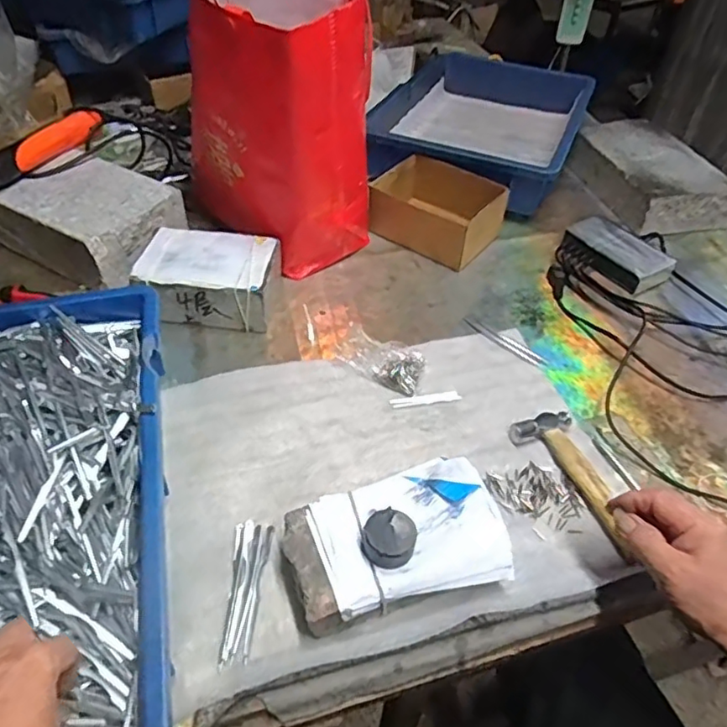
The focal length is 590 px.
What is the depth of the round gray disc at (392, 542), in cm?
44.1
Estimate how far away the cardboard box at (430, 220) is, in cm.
78.7
